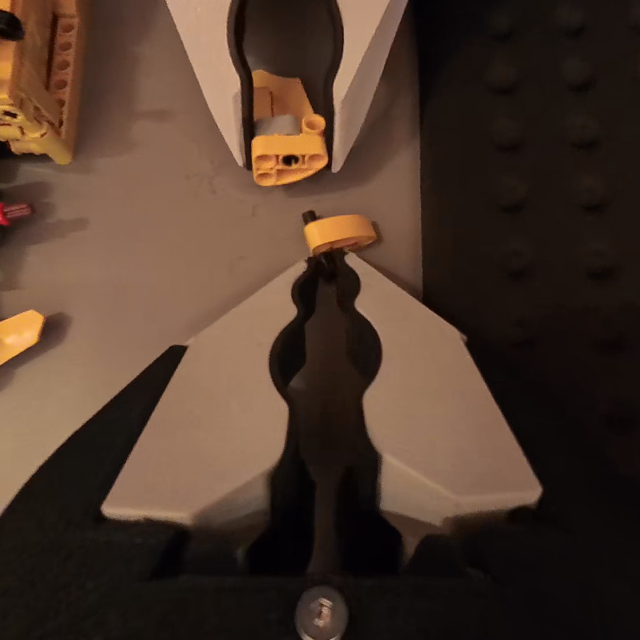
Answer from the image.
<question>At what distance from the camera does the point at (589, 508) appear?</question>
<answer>6.5 cm.</answer>
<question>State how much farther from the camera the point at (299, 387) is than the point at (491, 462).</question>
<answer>7.7 cm.</answer>
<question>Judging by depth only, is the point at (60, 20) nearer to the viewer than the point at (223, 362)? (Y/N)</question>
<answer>N.</answer>
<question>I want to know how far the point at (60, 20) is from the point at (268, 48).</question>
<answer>7.5 cm.</answer>
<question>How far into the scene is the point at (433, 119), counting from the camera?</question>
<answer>15.4 cm.</answer>
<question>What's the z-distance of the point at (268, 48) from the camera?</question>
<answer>17.1 cm.</answer>
